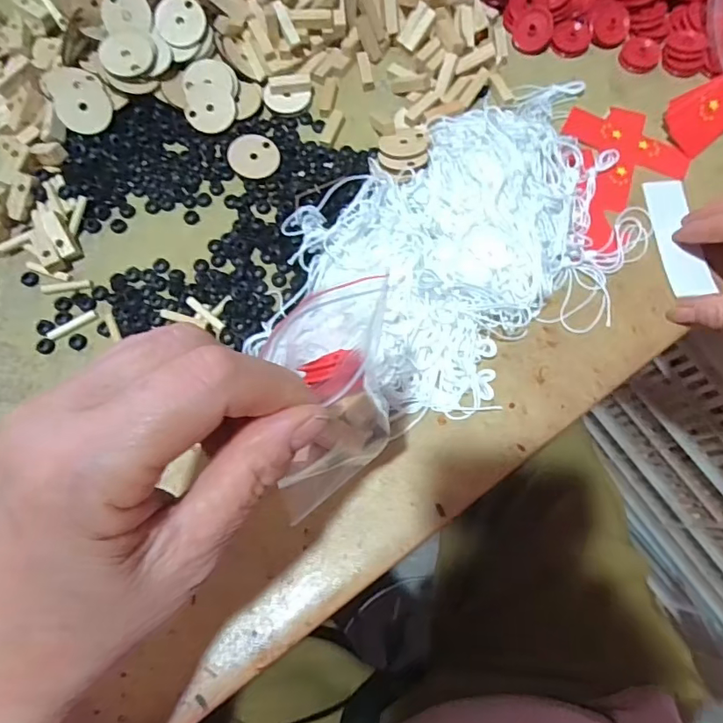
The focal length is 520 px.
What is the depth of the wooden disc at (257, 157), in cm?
36.1
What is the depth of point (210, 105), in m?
0.363
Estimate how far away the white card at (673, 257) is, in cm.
34.4
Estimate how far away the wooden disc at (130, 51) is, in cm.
35.2
